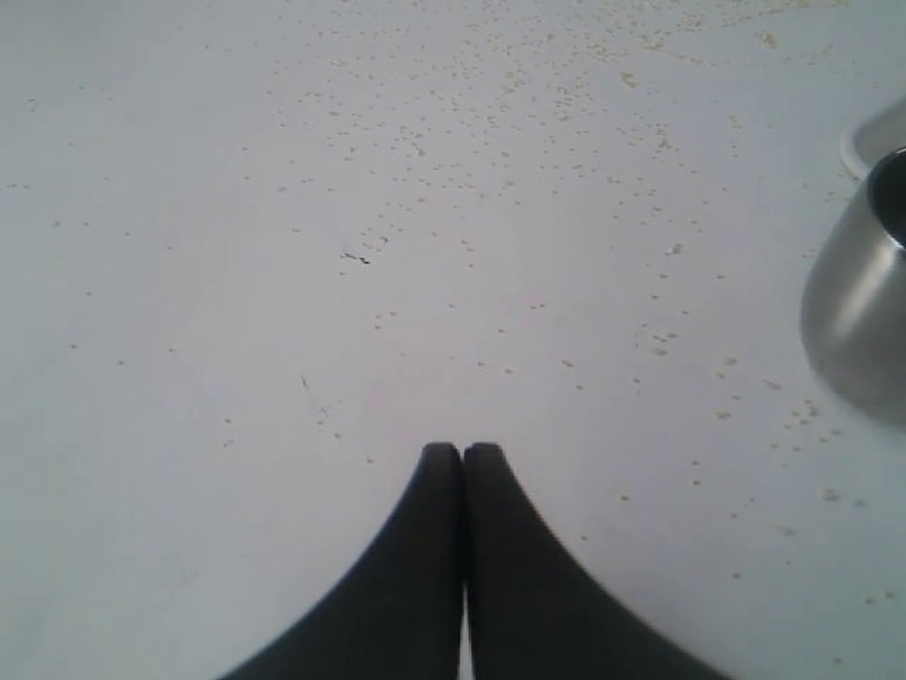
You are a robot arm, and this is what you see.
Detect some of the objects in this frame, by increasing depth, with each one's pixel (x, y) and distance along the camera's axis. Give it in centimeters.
1. stainless steel cup: [852, 320]; 22.7 cm
2. white plastic object: [869, 140]; 34.4 cm

